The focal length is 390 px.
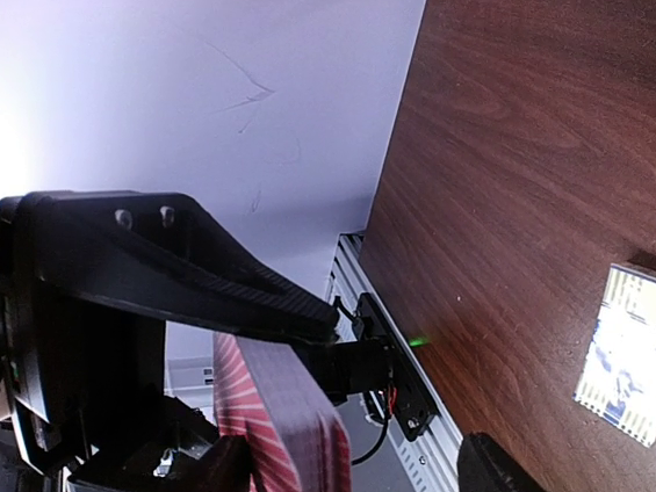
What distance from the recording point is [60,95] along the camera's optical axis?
38.4 cm

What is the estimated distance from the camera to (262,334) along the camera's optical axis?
0.295 ft

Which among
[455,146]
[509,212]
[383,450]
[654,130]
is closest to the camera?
[654,130]

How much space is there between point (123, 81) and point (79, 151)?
112 millimetres

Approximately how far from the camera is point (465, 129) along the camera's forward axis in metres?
0.335

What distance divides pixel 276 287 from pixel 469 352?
0.279 m

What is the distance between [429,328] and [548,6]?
322 mm

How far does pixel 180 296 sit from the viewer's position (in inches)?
3.39

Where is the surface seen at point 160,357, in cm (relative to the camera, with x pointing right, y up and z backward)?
(-7.2, -4.7, -15.4)

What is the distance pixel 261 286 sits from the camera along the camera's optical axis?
11.0cm

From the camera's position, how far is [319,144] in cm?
51.1

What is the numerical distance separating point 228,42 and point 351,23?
0.147 m

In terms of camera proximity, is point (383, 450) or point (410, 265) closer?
point (410, 265)

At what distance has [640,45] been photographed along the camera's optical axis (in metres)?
0.163

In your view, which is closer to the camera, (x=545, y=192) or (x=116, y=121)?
(x=545, y=192)

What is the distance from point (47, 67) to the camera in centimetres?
35.9

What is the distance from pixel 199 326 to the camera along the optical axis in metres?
0.088

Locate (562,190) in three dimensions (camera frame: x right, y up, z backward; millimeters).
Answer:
(161, 38, -237)

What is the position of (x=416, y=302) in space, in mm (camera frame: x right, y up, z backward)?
(95, -61, -417)

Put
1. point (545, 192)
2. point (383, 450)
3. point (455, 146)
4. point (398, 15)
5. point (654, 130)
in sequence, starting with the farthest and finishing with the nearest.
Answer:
1. point (383, 450)
2. point (398, 15)
3. point (455, 146)
4. point (545, 192)
5. point (654, 130)

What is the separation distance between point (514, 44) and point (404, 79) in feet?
0.715

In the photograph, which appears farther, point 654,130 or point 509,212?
point 509,212

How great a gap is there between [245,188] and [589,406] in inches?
18.44
